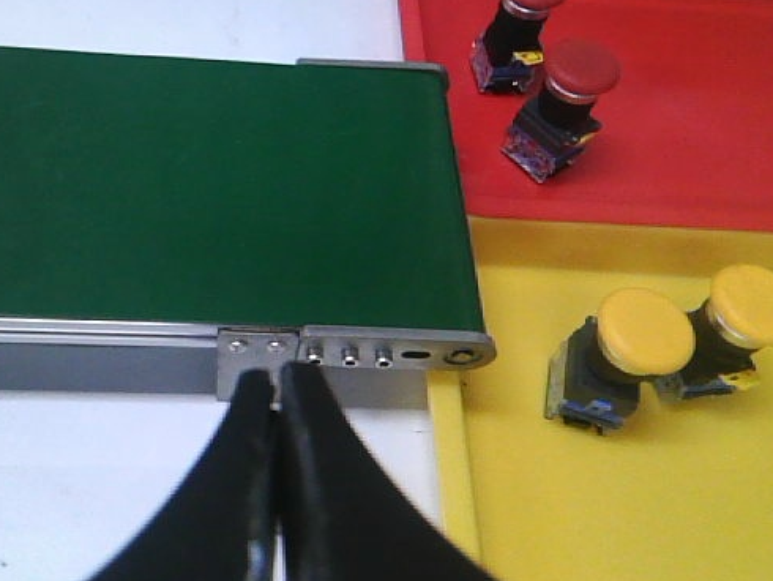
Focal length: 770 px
(1) Can you tell me whether the yellow button seen at column 646, row 332 or the red tray seen at column 687, row 8 is closer to the camera?
Solution: The yellow button
(2) Camera-to-yellow tray seen at column 658, row 513 range, in centimetres?
Solution: 34.4 centimeters
(3) For a two-finger grasp, how wide is the yellow button seen at column 646, row 332, in centimetres?
Solution: 3.7 centimeters
